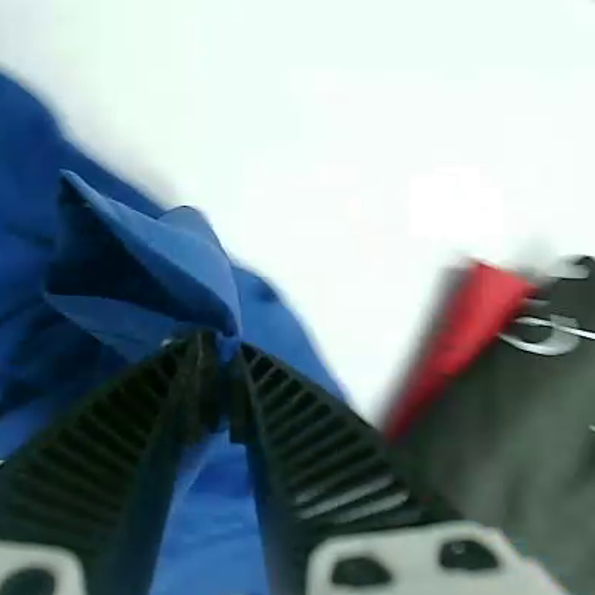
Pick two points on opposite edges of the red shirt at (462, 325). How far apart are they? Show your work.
True size ≈ 8.7 cm
Endpoints: (385, 419), (509, 270)
Size in the image = √((509 - 385)² + (419 - 270)²) = 194 px
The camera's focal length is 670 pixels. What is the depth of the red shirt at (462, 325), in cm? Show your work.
Distance from the camera = focal length × true size / size in the image = 670 × 8.7 / 194 = 30.0 cm
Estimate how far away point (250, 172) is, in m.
0.305
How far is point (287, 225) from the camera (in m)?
0.304
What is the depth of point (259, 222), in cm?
30.2
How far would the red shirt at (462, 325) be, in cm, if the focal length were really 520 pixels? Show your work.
Distance from the camera = focal length × true size / size in the image = 520 × 8.7 / 194 = 23.3 cm
